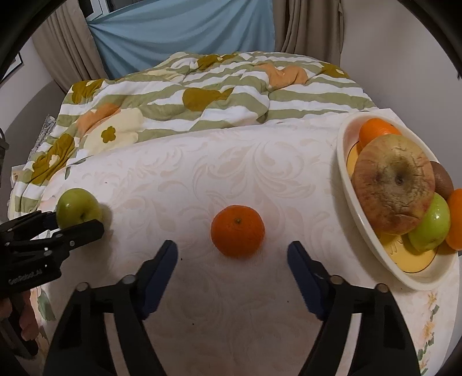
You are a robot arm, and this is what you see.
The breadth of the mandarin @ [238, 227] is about three centimetres.
